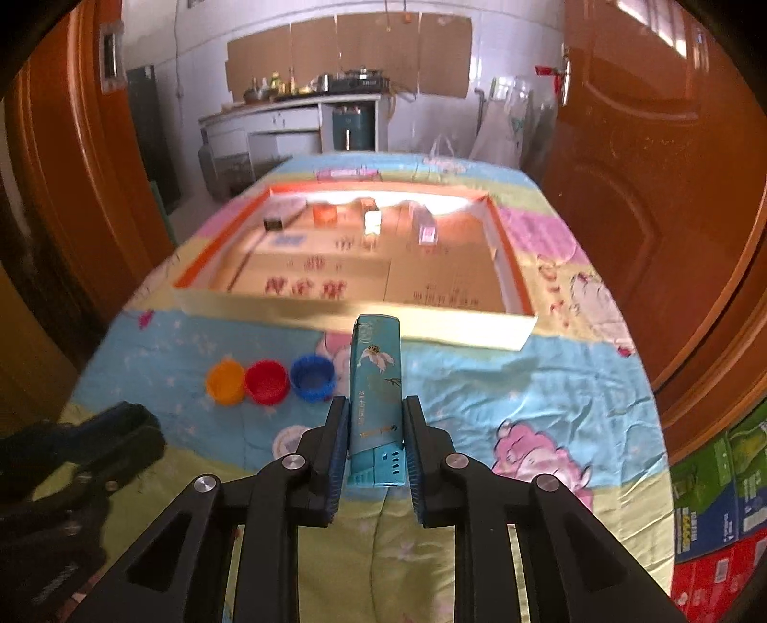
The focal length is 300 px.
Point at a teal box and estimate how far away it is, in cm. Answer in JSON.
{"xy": [377, 457], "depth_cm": 10.8}
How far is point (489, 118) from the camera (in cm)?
116.5
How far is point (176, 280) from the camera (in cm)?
22.3
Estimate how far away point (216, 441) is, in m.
0.162
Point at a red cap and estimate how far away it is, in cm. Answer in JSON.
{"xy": [267, 384], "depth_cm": 18.7}
